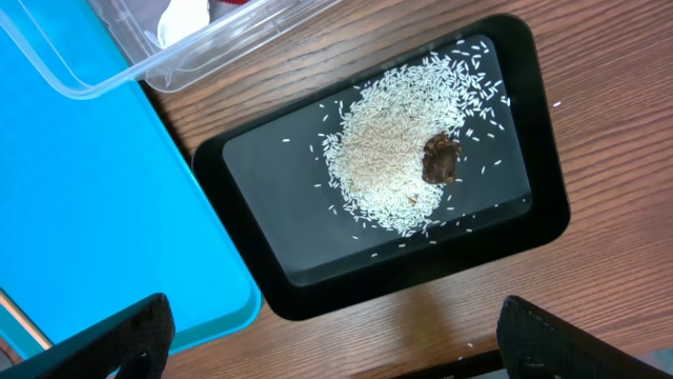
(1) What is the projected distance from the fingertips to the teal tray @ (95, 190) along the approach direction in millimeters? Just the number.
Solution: 225
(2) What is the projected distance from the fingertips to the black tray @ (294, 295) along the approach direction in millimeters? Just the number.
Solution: 201
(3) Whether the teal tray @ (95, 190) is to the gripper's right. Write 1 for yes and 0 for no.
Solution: 0
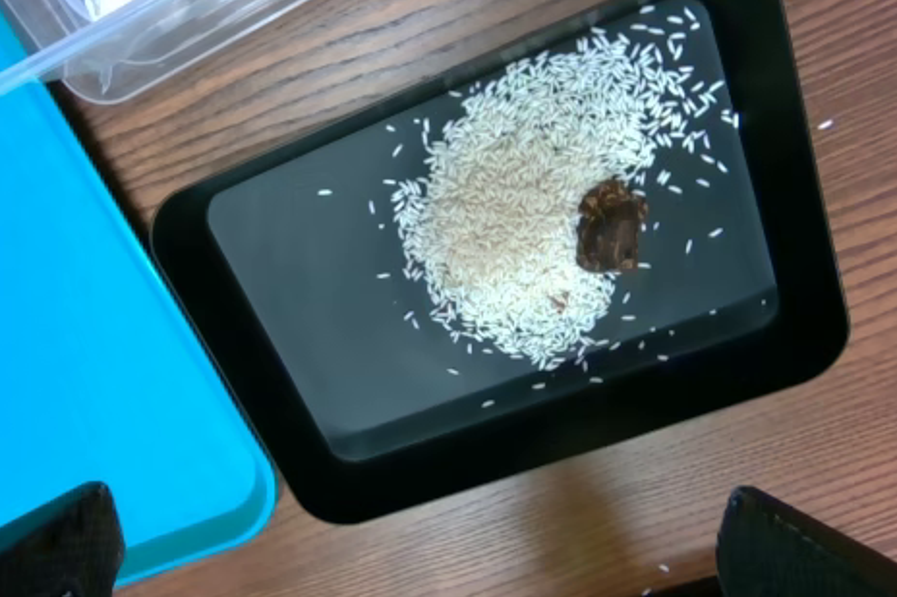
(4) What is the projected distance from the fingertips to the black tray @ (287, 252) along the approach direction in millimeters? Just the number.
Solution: 220
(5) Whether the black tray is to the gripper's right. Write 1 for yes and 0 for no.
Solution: 0
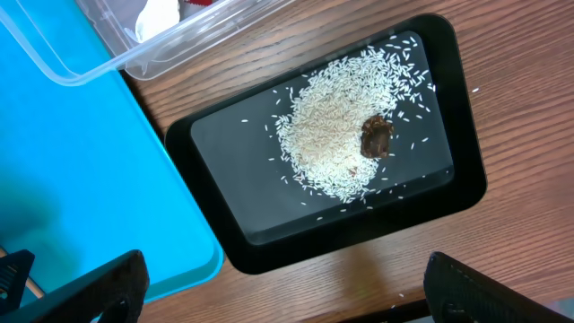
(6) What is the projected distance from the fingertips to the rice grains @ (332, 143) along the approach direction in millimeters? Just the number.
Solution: 208
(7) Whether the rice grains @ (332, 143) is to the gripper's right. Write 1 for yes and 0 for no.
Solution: 1
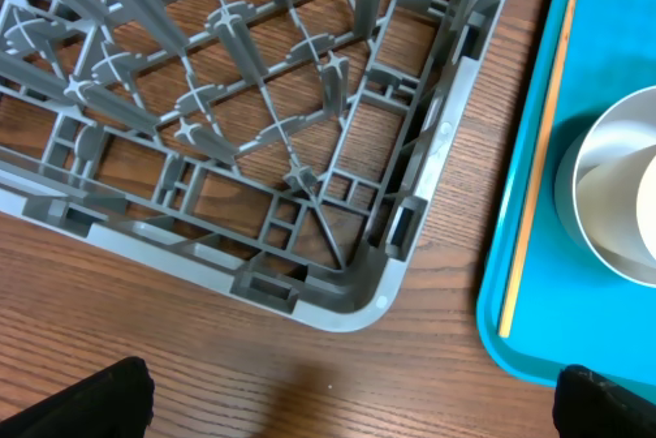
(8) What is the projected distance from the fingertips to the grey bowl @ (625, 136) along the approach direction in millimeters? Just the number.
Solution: 215
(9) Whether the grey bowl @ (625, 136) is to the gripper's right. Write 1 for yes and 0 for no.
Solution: 1
